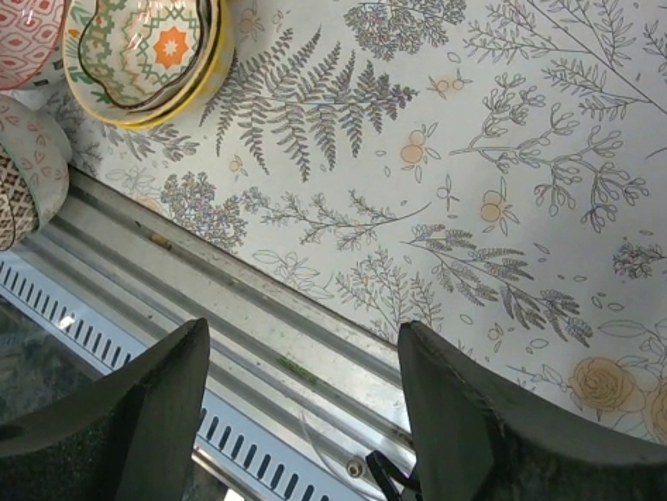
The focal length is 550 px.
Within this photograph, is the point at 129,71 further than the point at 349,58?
Yes

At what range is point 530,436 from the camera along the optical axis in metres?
0.046

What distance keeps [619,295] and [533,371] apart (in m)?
0.059

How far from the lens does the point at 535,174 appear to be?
30.6 cm

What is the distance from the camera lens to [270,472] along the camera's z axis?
363 millimetres

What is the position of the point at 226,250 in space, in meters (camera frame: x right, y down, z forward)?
(-0.075, 0.000, 0.380)

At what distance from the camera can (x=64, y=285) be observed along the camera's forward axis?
438 millimetres

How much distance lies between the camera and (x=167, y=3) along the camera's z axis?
1.188 ft

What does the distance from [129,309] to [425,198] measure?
237 mm

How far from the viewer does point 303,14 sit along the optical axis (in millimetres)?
362

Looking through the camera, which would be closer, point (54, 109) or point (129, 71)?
point (129, 71)

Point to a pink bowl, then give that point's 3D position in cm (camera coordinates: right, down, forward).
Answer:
[13, 10], at (-25.8, -19.3, 41.8)

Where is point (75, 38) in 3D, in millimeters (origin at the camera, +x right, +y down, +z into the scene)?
(-174, -143, 354)

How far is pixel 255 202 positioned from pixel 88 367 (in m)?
0.194

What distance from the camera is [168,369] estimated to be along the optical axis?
9.1 centimetres

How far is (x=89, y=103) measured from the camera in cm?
34.9

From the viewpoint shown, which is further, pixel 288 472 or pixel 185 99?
pixel 288 472

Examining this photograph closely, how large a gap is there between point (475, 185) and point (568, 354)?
0.338 ft
